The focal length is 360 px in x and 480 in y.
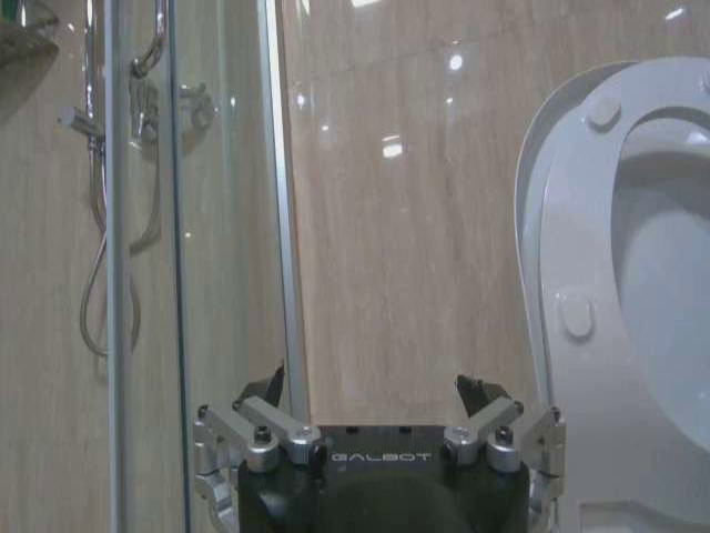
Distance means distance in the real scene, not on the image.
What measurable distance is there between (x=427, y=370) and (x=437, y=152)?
0.37 meters

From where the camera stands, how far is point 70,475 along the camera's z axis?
2.821 feet

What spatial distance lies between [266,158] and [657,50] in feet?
2.85

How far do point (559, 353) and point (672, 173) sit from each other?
279 mm

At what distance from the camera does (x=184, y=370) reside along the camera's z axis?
43.0 cm

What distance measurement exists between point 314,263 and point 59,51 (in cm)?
87.1

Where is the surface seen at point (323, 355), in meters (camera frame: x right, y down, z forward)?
(-0.075, 0.149, 0.812)

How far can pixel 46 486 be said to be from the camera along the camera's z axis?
0.87 metres

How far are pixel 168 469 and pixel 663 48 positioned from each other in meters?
1.07

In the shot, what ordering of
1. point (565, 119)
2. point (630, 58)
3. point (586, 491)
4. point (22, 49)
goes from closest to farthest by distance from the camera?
point (586, 491) → point (565, 119) → point (630, 58) → point (22, 49)

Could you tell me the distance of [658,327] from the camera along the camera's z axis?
451 millimetres

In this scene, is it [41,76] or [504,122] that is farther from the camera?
[41,76]

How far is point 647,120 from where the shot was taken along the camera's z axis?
48.8 cm

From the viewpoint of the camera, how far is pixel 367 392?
78.7cm

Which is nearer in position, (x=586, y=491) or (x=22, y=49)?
(x=586, y=491)

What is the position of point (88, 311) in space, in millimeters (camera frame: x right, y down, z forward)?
(-667, 83, 894)

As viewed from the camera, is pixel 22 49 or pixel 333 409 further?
pixel 22 49

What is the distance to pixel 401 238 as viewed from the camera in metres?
0.83

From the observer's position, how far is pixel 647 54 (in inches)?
30.18

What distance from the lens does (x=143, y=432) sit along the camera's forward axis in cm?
38.5

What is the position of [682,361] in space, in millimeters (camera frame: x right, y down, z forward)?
(400, 87, 435)

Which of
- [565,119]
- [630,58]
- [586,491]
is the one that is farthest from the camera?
[630,58]

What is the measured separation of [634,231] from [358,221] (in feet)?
1.72
